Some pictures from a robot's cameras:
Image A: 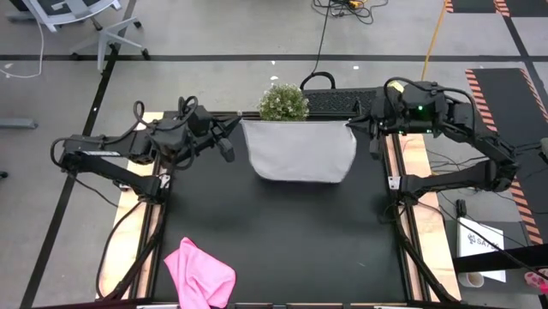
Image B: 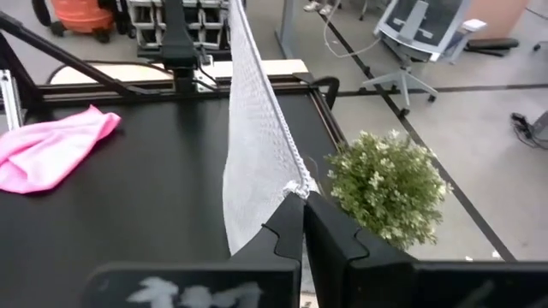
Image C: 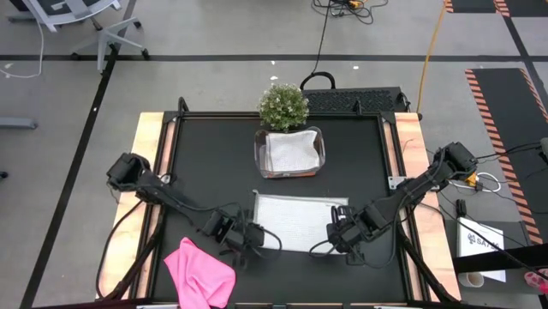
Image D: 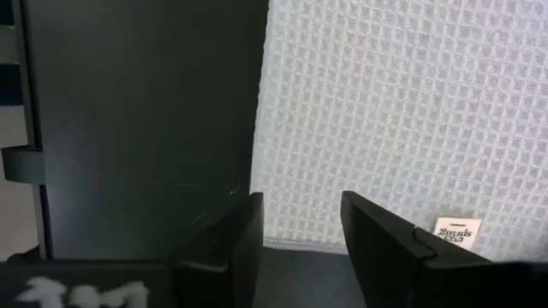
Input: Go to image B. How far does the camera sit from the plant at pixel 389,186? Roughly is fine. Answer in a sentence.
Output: Along the camera's viewing axis, the plant at pixel 389,186 is 39 centimeters out.
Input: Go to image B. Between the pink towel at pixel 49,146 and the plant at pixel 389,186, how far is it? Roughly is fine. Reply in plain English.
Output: Straight-line distance, the plant at pixel 389,186 to the pink towel at pixel 49,146: 67 centimeters.
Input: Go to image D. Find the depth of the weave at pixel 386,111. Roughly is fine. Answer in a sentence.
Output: From the lens, the weave at pixel 386,111 is about 16 centimeters away.
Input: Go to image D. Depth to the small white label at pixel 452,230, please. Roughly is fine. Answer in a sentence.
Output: Seen from the camera, the small white label at pixel 452,230 lies at a depth of 17 centimeters.
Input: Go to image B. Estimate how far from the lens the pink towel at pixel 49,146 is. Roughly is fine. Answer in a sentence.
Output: From where the picture was taken, the pink towel at pixel 49,146 is about 58 centimeters away.
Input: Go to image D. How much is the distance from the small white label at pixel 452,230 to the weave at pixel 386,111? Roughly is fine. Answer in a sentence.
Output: Taking depth into account, the small white label at pixel 452,230 and the weave at pixel 386,111 are 9 centimeters apart.
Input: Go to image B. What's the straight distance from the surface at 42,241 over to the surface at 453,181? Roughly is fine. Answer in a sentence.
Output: The direct distance between the surface at 42,241 and the surface at 453,181 works out to 202 centimeters.
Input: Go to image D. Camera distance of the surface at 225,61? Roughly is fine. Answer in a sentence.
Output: The surface at 225,61 has a depth from the camera of 17 centimeters.
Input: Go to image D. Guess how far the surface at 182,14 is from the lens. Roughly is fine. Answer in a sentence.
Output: Along the camera's viewing axis, the surface at 182,14 is 17 centimeters out.
